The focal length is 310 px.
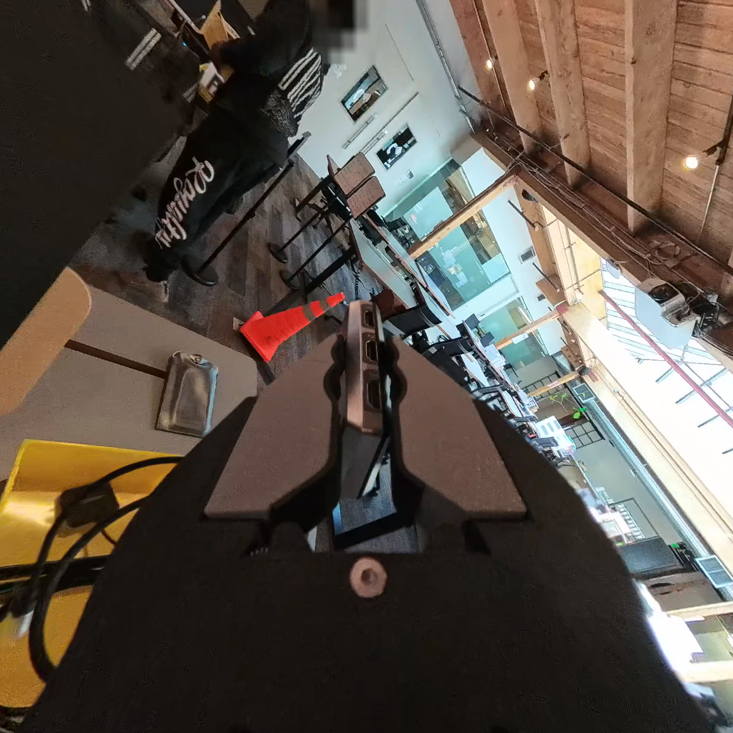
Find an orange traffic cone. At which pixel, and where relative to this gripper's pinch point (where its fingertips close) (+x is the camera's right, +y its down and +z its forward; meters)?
(291, 323), offset (-0.503, -0.276, 1.921)

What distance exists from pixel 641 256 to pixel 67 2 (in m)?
4.906

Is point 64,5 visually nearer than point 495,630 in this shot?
No

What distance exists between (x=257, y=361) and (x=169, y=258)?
786 mm

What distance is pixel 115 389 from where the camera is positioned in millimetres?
610

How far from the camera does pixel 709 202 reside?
9.244 feet

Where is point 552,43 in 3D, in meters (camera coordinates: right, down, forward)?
(1.900, -3.299, 3.139)

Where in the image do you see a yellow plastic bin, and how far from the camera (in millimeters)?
(36,496), 449 millimeters

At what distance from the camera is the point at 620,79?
9.622 feet

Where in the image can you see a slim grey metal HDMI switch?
(363, 380)

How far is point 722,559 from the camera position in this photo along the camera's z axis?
4.418 meters

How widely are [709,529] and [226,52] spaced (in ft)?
24.926

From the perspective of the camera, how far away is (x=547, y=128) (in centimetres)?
467.3

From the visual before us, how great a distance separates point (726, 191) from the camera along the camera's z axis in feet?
8.602

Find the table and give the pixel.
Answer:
(118, 380)

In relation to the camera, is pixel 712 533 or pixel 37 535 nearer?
pixel 37 535

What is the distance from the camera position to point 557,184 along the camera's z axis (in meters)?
4.550

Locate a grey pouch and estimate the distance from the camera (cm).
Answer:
(186, 391), 71.5 cm

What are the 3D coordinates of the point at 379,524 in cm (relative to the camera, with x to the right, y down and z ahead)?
(7.0, 86.7, 169.0)

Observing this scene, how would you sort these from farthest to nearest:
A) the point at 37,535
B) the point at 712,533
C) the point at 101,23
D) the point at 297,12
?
the point at 712,533
the point at 297,12
the point at 101,23
the point at 37,535

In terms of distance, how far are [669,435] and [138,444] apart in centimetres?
675.5

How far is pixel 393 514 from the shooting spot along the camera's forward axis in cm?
164.4
